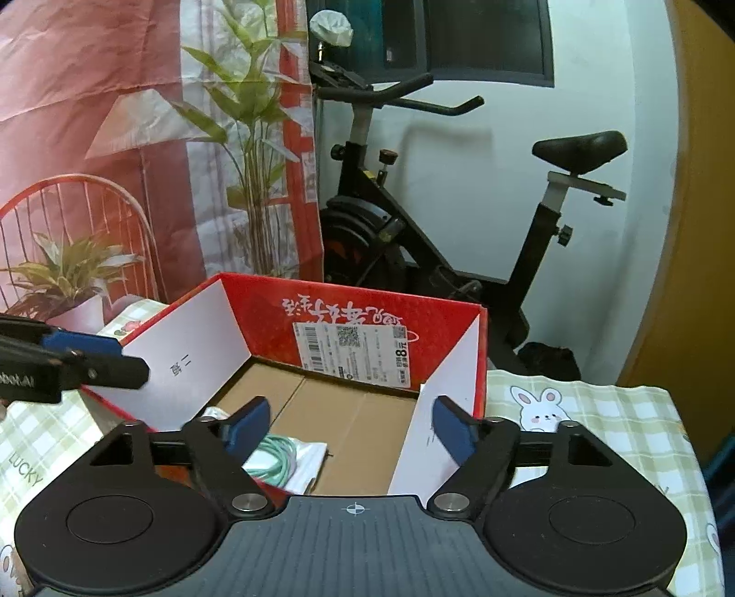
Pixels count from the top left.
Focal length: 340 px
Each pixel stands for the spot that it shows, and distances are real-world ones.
(1) If I drew a straight line from point column 313, row 312 to point column 475, row 234, how long would it be?
Solution: 92.9 centimetres
(2) What's the distance to point column 344, row 340 from the camera position?
Solution: 37.1 centimetres
(3) Is point column 313, row 312 less than 56 centimetres from the camera?
Solution: yes
(4) Point column 261, row 565 closer than 2 centimetres to the lens?
Solution: no
(5) How far is point column 185, row 235 located from point column 344, row 340?
Solution: 52.4 centimetres
(6) Point column 136, row 346: more than 56 centimetres from the lens or not?
Solution: no
